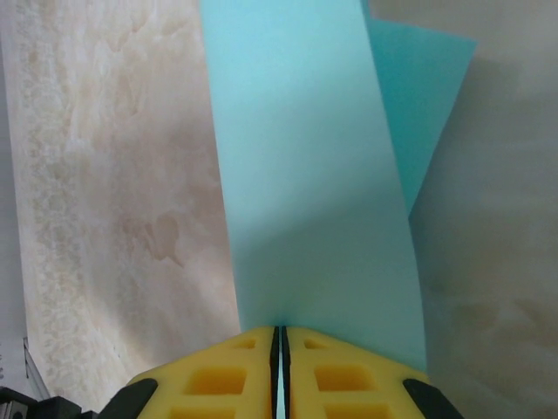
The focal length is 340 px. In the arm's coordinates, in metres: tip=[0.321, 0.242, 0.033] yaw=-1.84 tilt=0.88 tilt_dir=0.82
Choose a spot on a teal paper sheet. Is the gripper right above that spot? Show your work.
Teal paper sheet: at (323, 252)
Where the gripper would land: (331, 320)
Offset right in the picture ≈ 0.012 m, ignoring height (the point only appears left of the landing spot because of the viewpoint)
Offset up in the picture ≈ 0.026 m
Picture right, in the arm's axes = (cos(yaw), sin(yaw)) = (cos(-1.84), sin(-1.84)) = (-0.266, -0.964)
Picture up, in the arm's axes = (-sin(yaw), cos(yaw)) = (0.964, -0.266)
Move = offset right × picture right + offset up × picture up = 0.012 × (-0.266, -0.964) + 0.026 × (0.964, -0.266) = (0.022, -0.018) m
Target = tip + move = (0.321, 0.242) + (0.022, -0.018) = (0.343, 0.224) m
Distance to move = √(0.022² + (-0.018)²) = 0.028 m
Lined up (within 0.02 m)? 0.028 ≥ 0.02, so no
